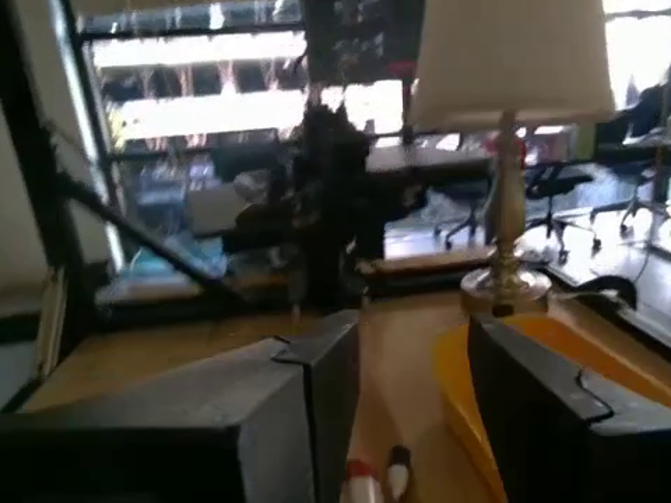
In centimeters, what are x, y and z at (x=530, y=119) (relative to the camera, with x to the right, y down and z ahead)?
(23.3, -15.8, 52.3)

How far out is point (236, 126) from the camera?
3.108 m

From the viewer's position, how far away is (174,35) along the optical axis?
115.31 inches

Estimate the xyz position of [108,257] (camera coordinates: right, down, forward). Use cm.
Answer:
(-33.7, 1.0, 70.8)

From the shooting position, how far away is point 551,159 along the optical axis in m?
2.374

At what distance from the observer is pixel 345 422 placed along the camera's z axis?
8.9cm

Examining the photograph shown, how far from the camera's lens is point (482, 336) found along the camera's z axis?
91 mm

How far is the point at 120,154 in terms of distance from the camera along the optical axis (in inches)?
123.13

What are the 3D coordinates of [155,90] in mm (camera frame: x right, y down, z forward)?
(-1150, -1042, 3036)

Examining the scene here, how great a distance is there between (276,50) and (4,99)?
8.525ft

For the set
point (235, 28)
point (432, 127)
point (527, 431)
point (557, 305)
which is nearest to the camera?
point (527, 431)

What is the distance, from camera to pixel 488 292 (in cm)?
62.1

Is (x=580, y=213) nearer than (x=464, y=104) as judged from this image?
No

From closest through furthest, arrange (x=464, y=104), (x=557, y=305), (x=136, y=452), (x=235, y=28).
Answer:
(x=136, y=452), (x=464, y=104), (x=557, y=305), (x=235, y=28)

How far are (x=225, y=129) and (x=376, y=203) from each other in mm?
2788

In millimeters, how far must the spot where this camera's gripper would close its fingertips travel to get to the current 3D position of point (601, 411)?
52

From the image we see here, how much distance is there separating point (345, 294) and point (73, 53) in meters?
3.066

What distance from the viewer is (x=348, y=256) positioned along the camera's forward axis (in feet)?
2.321

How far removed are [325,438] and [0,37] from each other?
69.9 centimetres

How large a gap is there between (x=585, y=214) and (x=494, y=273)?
317.2 centimetres

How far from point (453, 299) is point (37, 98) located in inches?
24.75

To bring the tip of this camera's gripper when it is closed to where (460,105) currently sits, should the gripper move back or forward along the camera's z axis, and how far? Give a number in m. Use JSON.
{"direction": "forward", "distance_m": 0.389}

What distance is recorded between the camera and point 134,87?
3.032 meters

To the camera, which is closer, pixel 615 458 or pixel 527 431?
pixel 615 458

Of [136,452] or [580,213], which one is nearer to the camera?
[136,452]

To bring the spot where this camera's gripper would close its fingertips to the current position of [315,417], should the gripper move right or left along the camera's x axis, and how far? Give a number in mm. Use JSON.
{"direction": "left", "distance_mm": 23}

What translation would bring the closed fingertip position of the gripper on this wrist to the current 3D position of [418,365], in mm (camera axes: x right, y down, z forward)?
(79, 117, 426)
